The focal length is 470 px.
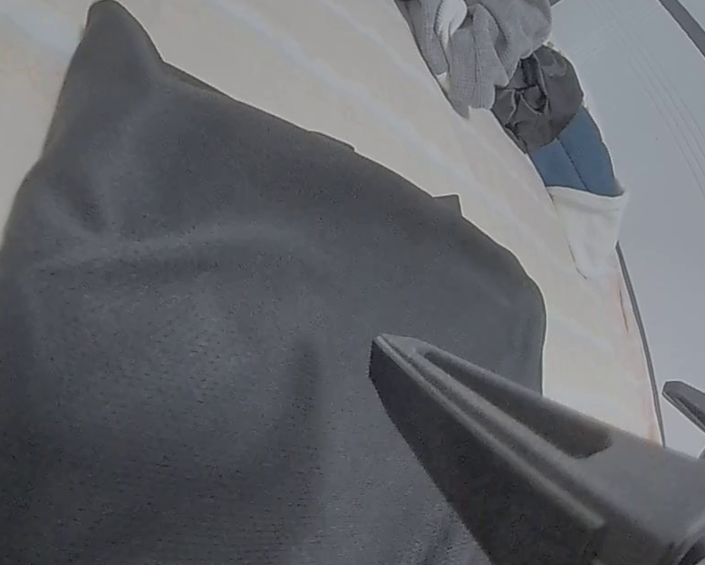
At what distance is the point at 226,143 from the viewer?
0.132m

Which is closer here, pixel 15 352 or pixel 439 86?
pixel 15 352

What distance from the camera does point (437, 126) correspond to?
0.358 metres

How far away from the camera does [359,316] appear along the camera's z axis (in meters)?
0.170

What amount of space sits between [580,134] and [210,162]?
0.649 meters

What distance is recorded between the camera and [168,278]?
0.110 meters

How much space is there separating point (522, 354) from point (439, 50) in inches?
10.30

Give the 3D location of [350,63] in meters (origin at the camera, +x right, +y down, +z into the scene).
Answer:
(0.005, -0.125, 0.266)

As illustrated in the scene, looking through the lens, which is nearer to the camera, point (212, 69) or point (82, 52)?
point (82, 52)

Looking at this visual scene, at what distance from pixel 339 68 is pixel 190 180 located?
0.163 meters

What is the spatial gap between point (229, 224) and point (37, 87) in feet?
0.217

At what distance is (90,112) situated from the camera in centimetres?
10.5

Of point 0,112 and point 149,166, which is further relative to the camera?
point 149,166

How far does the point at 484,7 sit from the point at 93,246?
451 millimetres

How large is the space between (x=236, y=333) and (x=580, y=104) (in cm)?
64.0

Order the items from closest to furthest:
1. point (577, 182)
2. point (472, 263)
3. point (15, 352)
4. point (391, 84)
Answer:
point (15, 352) < point (472, 263) < point (391, 84) < point (577, 182)

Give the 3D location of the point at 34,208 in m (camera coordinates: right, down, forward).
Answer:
(-0.071, -0.013, 0.091)

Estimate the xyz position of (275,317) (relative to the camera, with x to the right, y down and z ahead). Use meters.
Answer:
(-0.021, 0.010, 0.137)

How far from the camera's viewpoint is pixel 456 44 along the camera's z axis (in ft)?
1.327

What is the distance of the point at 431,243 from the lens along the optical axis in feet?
0.726

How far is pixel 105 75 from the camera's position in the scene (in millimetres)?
111

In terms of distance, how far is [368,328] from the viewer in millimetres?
175

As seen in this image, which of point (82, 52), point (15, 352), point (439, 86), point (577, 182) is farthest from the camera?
point (577, 182)
